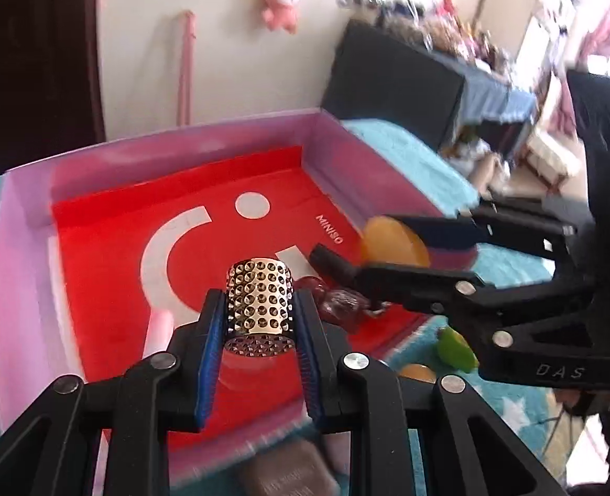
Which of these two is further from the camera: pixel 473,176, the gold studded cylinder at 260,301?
pixel 473,176

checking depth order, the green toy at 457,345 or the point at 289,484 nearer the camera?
point at 289,484

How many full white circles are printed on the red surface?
There is one full white circle on the red surface.

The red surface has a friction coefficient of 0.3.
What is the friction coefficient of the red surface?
It is 0.3.

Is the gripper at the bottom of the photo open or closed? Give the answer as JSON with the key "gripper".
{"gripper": "closed"}

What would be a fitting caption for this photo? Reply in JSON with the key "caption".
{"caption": "A black gripper holds a gold studded cylinder over a pink box with a red interior"}

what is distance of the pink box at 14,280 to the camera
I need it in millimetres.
145

